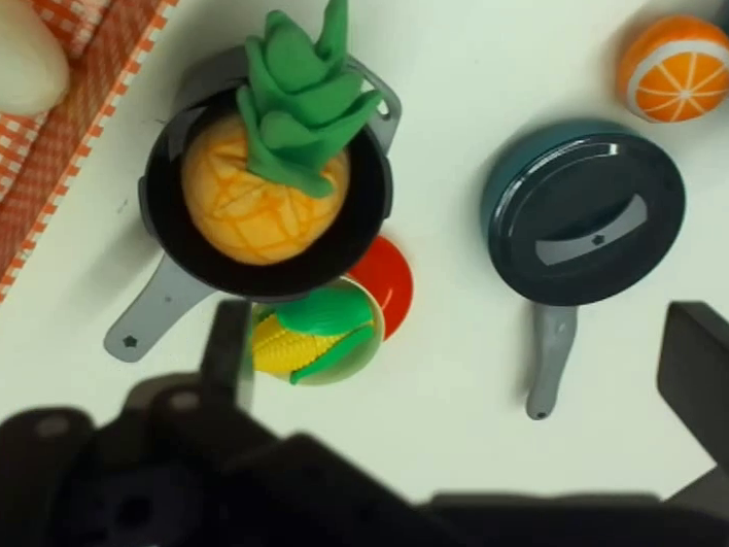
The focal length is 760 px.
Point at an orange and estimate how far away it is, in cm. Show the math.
Position in the image: (679, 69)
Endpoints: (645, 33), (710, 110)
Apparent size = sqrt((710 - 645)^2 + (110 - 33)^2) = 101 px
True size ≈ 5.3 cm
Depth = focal length * true size / apparent size = 760 * 5.3 / 101 = 39.9 cm
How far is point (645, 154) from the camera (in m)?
0.413
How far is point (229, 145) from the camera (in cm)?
33.3
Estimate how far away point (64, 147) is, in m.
0.332
